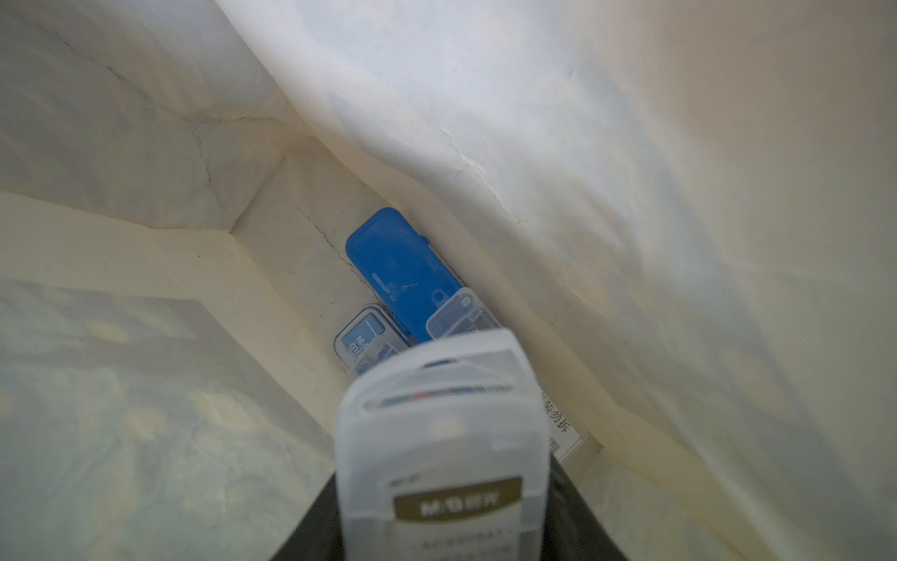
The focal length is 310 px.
the blue case at (387, 250)_width = 5 cm.
physical length of the blue case at (387, 250) = 8 cm.
